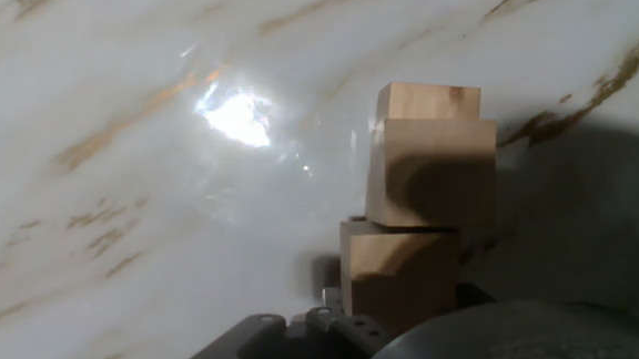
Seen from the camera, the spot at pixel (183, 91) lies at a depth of 12.4 inches.
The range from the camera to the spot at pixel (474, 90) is 10.6 inches.
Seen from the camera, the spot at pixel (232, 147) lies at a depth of 12.5 inches.
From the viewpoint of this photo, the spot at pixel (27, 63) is 12.3 inches away.
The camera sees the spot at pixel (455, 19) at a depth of 12.4 inches.
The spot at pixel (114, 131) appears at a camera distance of 12.4 inches.
